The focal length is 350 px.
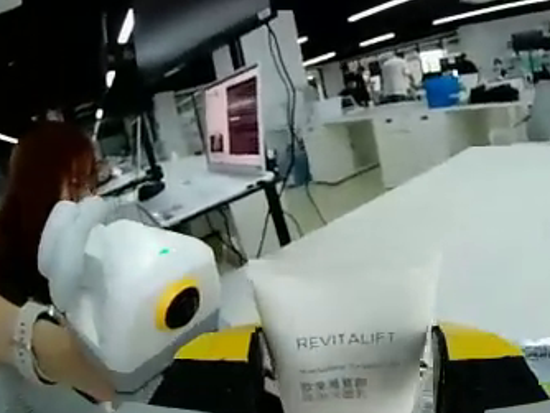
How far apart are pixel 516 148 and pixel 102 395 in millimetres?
1118

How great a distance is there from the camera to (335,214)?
9.395 ft

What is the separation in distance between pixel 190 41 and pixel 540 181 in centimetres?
84.6

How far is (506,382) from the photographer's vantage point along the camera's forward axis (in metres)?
0.06

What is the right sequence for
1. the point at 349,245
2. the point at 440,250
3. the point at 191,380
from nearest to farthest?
1. the point at 191,380
2. the point at 440,250
3. the point at 349,245

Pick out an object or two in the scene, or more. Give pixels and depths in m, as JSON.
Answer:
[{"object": "tube", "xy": [351, 397], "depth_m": 0.102}]

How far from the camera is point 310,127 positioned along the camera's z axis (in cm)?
366.9

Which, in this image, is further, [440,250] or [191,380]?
[440,250]

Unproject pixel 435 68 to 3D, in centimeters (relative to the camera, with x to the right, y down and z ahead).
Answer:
(230.9, -204.3, 445.4)

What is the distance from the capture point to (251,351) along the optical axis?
0.10 metres

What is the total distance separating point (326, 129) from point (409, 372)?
369.7 centimetres

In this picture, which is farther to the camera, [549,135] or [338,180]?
[338,180]

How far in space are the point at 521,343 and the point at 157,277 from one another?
0.33 meters

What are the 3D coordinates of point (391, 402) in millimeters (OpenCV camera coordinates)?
(36, 70, 104)

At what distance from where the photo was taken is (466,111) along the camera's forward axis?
2.34 meters

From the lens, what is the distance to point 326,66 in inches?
185.09

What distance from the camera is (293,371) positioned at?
0.340 feet

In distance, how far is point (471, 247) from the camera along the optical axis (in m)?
0.47
